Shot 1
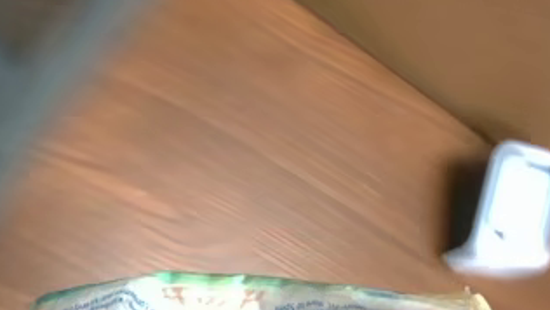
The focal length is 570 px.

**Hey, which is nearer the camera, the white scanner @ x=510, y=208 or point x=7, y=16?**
point x=7, y=16

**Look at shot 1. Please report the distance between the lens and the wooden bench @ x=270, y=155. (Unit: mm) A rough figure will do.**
549 mm

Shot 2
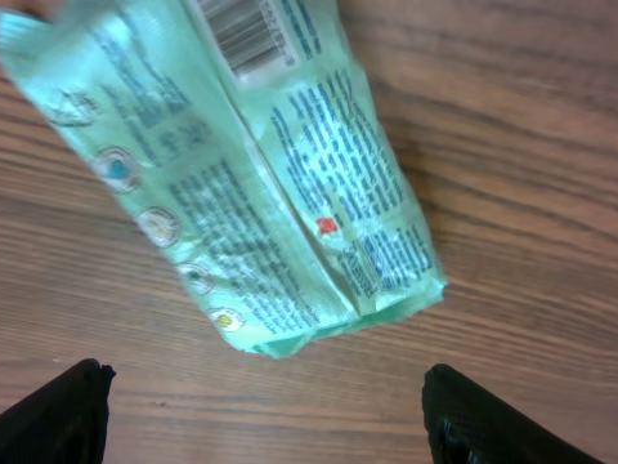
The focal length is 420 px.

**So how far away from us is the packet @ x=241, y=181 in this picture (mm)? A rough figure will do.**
108 mm

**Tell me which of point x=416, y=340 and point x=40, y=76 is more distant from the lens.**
point x=416, y=340

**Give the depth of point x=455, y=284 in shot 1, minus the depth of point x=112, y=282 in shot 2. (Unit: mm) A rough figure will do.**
444 mm

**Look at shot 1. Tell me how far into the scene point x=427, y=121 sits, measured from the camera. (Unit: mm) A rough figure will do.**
639 mm

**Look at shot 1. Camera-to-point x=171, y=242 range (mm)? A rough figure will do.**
488 mm

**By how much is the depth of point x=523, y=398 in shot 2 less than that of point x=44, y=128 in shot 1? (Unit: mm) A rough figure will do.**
261 mm

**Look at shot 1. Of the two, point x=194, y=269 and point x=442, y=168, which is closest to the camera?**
point x=194, y=269

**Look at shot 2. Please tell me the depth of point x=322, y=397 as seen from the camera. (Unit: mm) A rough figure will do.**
203 mm

